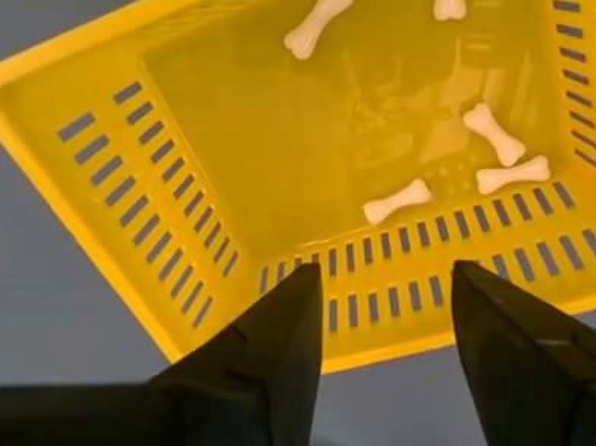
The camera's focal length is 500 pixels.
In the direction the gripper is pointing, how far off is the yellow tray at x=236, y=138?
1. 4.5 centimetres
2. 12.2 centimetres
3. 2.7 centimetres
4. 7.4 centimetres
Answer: 4
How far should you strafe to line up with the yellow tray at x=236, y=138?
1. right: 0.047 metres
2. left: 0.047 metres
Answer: 2
